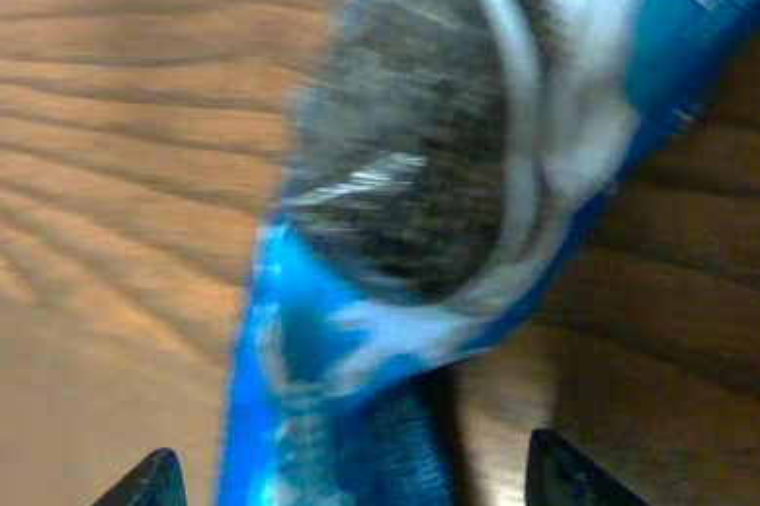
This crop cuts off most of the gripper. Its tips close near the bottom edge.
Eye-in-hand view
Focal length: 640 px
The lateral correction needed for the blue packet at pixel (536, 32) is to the right.
